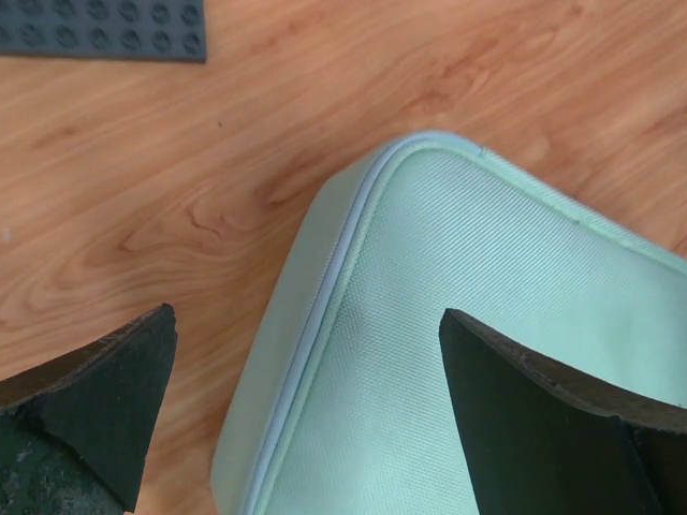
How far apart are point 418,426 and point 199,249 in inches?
5.94

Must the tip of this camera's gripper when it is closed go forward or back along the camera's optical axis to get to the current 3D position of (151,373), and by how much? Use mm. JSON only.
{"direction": "back", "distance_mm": 27}

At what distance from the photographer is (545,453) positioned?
8.6 cm

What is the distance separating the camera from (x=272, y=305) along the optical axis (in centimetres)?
25.7

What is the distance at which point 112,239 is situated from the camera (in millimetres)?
245

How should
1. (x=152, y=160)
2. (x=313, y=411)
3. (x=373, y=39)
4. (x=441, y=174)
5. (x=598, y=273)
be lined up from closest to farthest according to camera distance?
(x=313, y=411) → (x=441, y=174) → (x=598, y=273) → (x=152, y=160) → (x=373, y=39)

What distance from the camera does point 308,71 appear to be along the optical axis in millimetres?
287

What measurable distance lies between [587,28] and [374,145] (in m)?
0.207

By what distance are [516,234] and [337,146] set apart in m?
0.126

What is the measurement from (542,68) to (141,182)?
0.960 feet

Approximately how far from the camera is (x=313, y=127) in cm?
28.7

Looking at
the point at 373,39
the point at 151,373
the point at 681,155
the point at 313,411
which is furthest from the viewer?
the point at 681,155

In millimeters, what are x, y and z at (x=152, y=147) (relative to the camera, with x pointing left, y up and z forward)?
(107, 62, 254)

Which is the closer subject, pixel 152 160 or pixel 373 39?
pixel 152 160

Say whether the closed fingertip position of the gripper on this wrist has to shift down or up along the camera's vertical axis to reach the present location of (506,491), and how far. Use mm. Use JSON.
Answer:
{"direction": "down", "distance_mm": 32}

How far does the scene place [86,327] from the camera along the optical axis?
0.238m

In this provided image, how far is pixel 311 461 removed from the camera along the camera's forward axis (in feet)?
0.593

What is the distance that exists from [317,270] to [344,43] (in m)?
0.172

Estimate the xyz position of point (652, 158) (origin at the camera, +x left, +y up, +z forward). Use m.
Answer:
(-0.244, 0.079, 0.383)

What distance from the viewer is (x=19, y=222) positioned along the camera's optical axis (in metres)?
0.229

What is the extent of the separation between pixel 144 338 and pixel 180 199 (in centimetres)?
15.8

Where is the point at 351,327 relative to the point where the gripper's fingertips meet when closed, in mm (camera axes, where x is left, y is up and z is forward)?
(-15, -9, 39)

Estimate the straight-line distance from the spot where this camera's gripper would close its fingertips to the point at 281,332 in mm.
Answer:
71

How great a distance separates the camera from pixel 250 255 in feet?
0.887

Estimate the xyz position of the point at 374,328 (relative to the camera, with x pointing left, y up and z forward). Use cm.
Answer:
(-1.2, -2.9, 19.1)

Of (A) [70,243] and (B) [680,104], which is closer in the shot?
(A) [70,243]

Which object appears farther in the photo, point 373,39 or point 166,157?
point 373,39
